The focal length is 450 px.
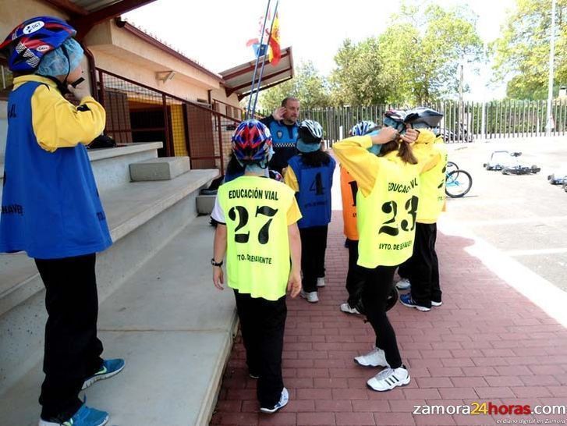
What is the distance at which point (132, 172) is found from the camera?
246 inches

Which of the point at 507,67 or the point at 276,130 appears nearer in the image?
the point at 276,130

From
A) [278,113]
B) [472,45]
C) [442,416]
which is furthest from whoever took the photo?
[472,45]

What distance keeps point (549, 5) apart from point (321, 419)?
33.3 m

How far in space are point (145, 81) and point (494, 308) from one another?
9.08m

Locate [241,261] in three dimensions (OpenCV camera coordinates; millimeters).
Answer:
(-258, 298, 2744)

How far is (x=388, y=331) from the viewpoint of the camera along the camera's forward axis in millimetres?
3057

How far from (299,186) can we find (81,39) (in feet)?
17.0

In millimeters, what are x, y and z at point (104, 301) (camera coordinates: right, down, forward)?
(-1585, 786, 3980)

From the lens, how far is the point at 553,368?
331 cm

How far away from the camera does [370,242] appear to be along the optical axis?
2973mm

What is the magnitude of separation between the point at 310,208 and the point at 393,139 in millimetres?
1552

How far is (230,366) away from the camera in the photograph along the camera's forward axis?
347cm

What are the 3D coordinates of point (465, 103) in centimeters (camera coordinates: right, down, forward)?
(1038, -626, 2562)

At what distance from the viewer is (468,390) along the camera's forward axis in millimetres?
3066

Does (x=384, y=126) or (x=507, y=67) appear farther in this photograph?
(x=507, y=67)

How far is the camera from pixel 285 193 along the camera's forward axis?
106 inches

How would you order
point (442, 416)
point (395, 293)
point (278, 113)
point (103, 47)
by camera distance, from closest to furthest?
point (442, 416) < point (395, 293) < point (278, 113) < point (103, 47)

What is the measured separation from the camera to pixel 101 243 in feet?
7.24

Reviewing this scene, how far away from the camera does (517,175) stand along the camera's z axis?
13.1 metres

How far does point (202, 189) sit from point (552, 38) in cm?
2517

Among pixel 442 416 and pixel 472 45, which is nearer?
pixel 442 416

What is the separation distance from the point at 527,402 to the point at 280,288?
1800 millimetres
